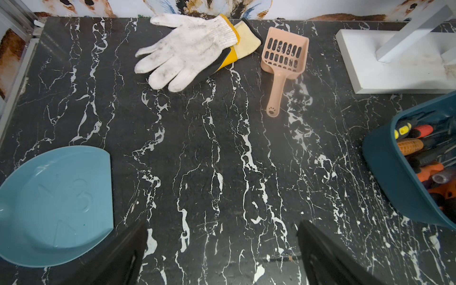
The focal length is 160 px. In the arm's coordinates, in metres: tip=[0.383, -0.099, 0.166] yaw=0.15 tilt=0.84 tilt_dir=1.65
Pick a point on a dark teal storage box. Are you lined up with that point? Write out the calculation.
Dark teal storage box: at (409, 197)
Going straight down, the gripper lands at: (217, 215)
Gap right in the picture ≈ 0.271 m
Gap up in the picture ≈ 0.021 m
Picture right, in the arm's axes = (cos(yaw), sin(yaw)) = (cos(0.15), sin(0.15)) = (0.989, 0.149)
Picture up, in the arm's axes = (-sin(yaw), cos(yaw)) = (-0.149, 0.989)
Move = gap right × picture right + gap up × picture up = 0.271 × (0.989, 0.149) + 0.021 × (-0.149, 0.989) = (0.265, 0.061) m
Target = tip + move = (0.383, -0.099) + (0.265, 0.061) = (0.648, -0.038) m
Distance to move = √(0.265² + 0.061²) = 0.272 m
Lined up (within 0.02 m)? 0.272 ≥ 0.02, so no
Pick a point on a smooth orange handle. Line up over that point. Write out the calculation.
Smooth orange handle: at (273, 108)
Going straight down, the gripper lands at: (217, 215)
Gap right in the picture ≈ 0.099 m
Gap up in the picture ≈ 0.165 m
Picture right, in the arm's axes = (cos(yaw), sin(yaw)) = (cos(0.15), sin(0.15)) = (0.989, 0.149)
Picture up, in the arm's axes = (-sin(yaw), cos(yaw)) = (-0.149, 0.989)
Move = gap right × picture right + gap up × picture up = 0.099 × (0.989, 0.149) + 0.165 × (-0.149, 0.989) = (0.073, 0.178) m
Target = tip + move = (0.383, -0.099) + (0.073, 0.178) = (0.456, 0.079) m
Distance to move = √(0.073² + 0.178²) = 0.192 m
Lined up to begin with (within 0.02 m)? 0.192 ≥ 0.02, so no
